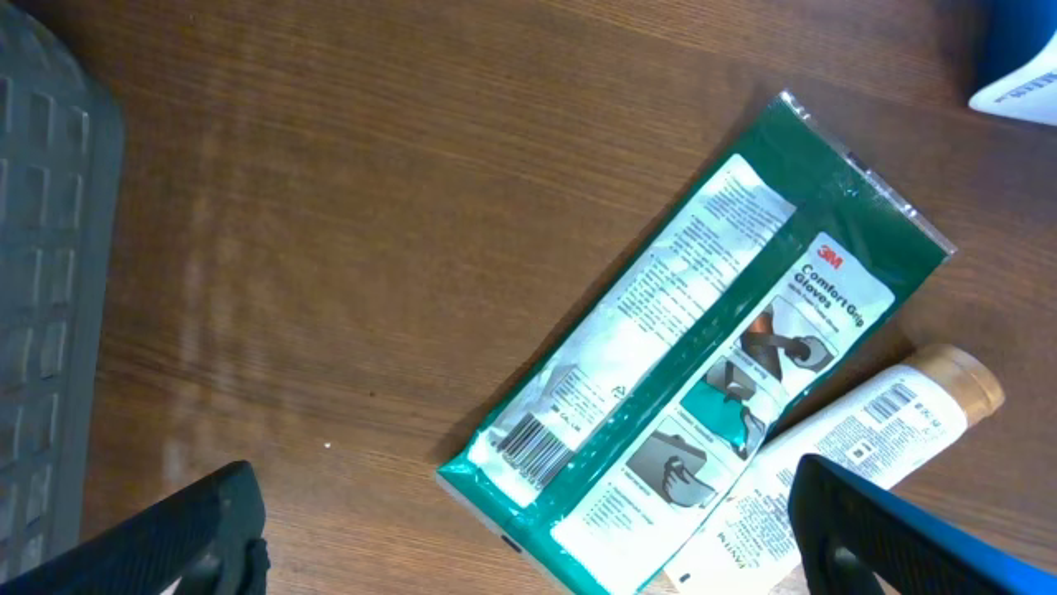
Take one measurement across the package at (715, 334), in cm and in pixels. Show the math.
Real size ~ 31.2 cm
Opposite edges: (518, 550), (867, 170)
Size in the image = sqrt((867 - 518)**2 + (550 - 170)**2) = 516 px
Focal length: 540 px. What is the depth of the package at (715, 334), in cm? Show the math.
Depth = focal length * real size / size in the image = 540 * 31.2 / 516 = 32.7 cm
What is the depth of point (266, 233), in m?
0.32
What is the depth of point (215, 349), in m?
0.32
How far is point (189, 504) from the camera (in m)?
0.07
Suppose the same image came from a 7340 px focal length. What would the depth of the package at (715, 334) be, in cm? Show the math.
Depth = focal length * real size / size in the image = 7340 * 31.2 / 516 = 443.8 cm
